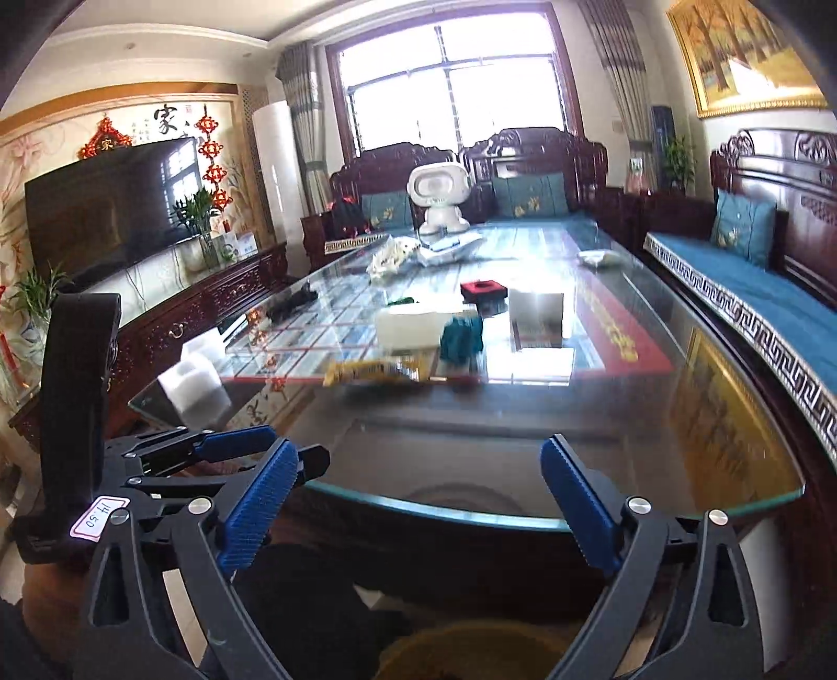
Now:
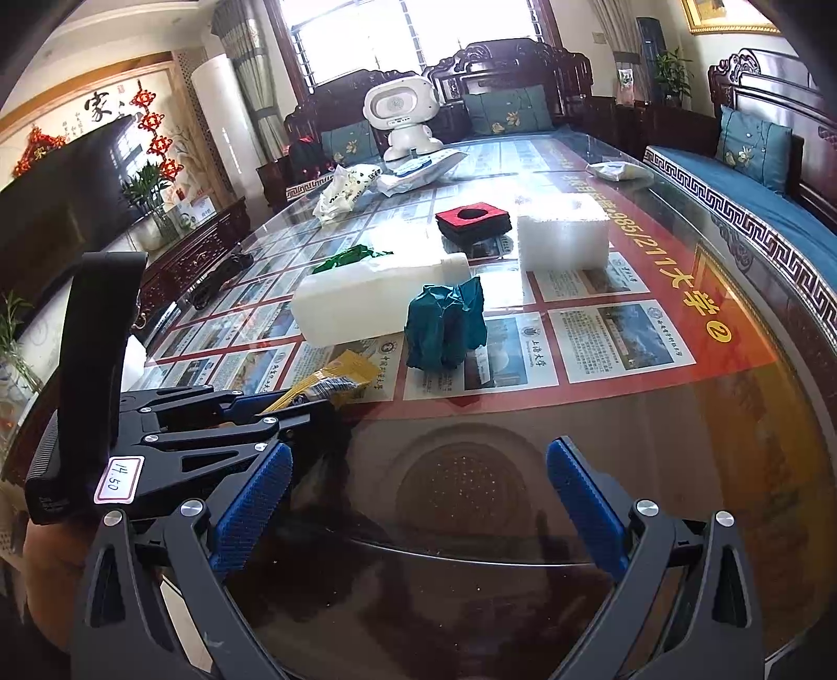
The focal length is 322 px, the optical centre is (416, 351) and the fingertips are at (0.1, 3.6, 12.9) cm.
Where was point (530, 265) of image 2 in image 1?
[515, 319]
